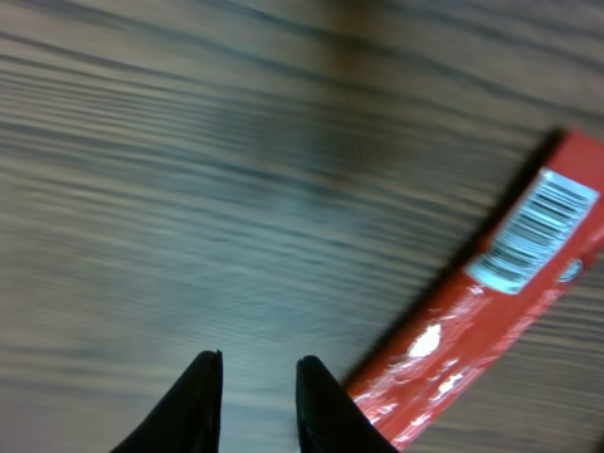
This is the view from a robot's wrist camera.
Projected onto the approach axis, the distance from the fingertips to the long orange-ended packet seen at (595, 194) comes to 2.2 cm.
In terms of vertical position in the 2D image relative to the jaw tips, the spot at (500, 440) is further down.
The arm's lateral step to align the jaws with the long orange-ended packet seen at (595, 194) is 8.2 cm to the right.
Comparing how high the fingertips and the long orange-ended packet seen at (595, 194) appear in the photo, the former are lower.
